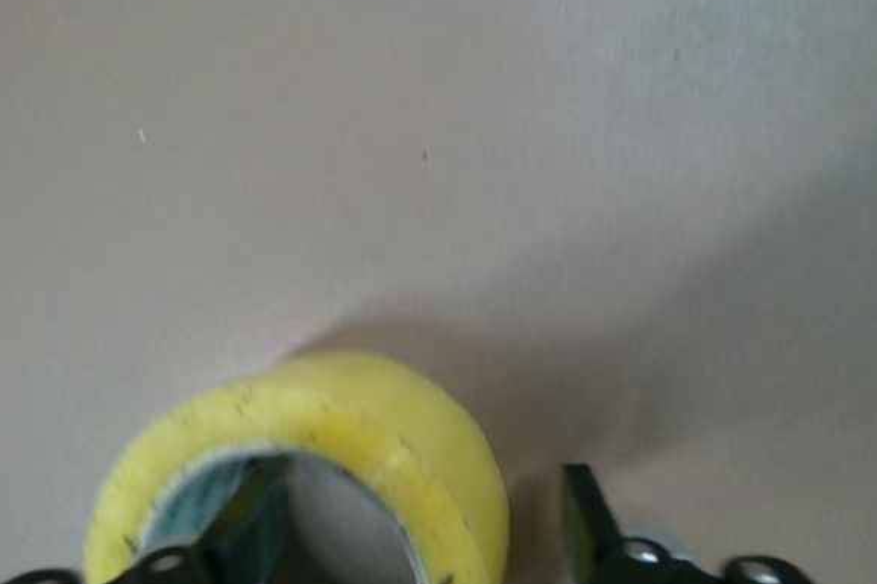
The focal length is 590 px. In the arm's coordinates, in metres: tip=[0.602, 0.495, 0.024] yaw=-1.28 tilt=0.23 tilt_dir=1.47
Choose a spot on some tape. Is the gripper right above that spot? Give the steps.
Tape: pixel (369, 420)
Spot straight below the gripper: (422, 483)
Error right in the picture: about -0.006 m
Error up in the picture: about 0.025 m
Picture right, in the arm's axes = (cos(yaw), sin(yaw)) = (cos(-1.28), sin(-1.28)) = (0.287, -0.958)
Picture up, in the arm's axes = (-sin(yaw), cos(yaw)) = (0.958, 0.287)
Move = error right * picture right + error up * picture up = -0.006 * (0.287, -0.958) + 0.025 * (0.958, 0.287) = (0.022, 0.013) m
Goal = tip + move = (0.602, 0.495) + (0.022, 0.013) = (0.624, 0.508) m
Distance to move = sqrt(0.022^2 + 0.013^2) = 0.026 m
Lined up (within 0.02 m)? 0.026 >= 0.02, so no
